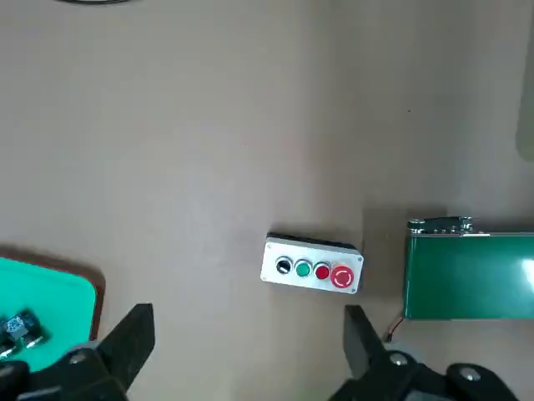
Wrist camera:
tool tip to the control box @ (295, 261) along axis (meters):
0.391
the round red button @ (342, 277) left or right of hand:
right
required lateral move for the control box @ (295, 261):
right
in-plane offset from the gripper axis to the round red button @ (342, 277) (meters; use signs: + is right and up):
[0.125, -0.118]
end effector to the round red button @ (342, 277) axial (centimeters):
37.2
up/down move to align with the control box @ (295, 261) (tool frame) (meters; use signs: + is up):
-0.095
